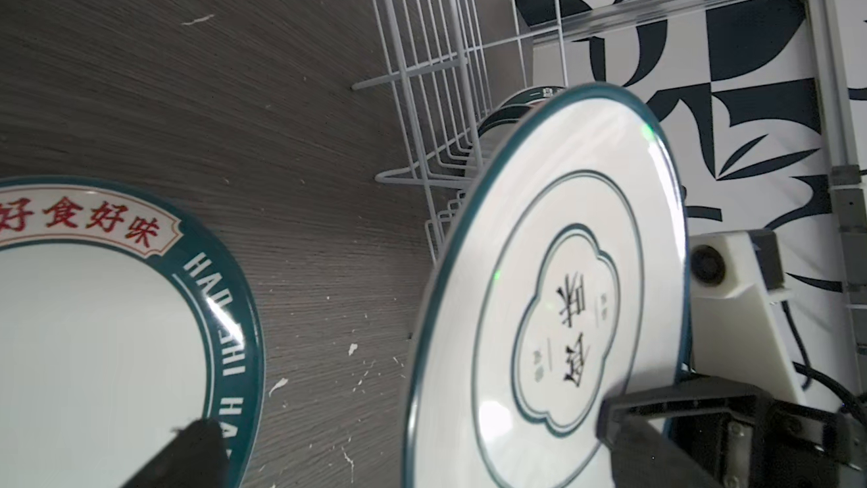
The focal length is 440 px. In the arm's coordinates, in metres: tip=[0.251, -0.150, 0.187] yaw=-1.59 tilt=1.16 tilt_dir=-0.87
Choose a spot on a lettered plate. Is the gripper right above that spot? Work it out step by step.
Lettered plate: pixel (4, 333)
Going straight down, the gripper lands at: (80, 376)
Error right in the picture ≈ -0.023 m
Error up in the picture ≈ 0.017 m
Picture right, in the arm's axes = (cos(yaw), sin(yaw)) = (cos(-1.59), sin(-1.59)) = (-0.019, -1.000)
Picture up, in the arm's axes = (-sin(yaw), cos(yaw)) = (1.000, -0.019)
Move = error right × picture right + error up × picture up = -0.023 × (-0.019, -1.000) + 0.017 × (1.000, -0.019) = (0.017, 0.023) m
Target = tip + move = (0.251, -0.150) + (0.017, 0.023) = (0.268, -0.127) m
Distance to move = √(0.017² + 0.023²) = 0.029 m
Lined up (within 0.02 m)? 0.029 ≥ 0.02, so no
